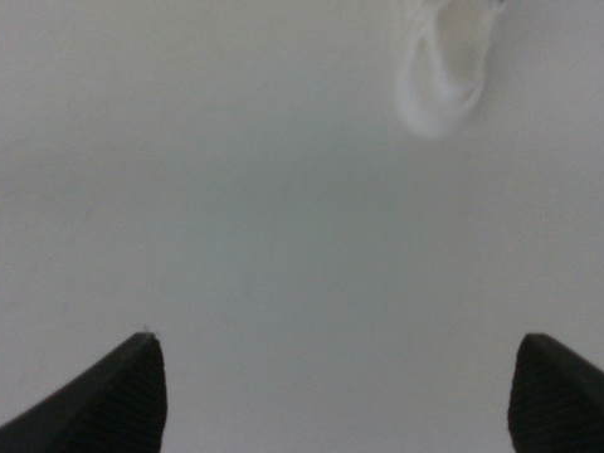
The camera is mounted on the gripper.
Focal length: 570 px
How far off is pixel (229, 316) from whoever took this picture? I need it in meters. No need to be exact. 0.31 meters
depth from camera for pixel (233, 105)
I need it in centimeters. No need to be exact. 32 centimeters
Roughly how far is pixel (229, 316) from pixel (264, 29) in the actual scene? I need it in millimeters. 164 millimeters
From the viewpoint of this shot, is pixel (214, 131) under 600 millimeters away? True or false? true
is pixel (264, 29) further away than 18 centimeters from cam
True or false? true
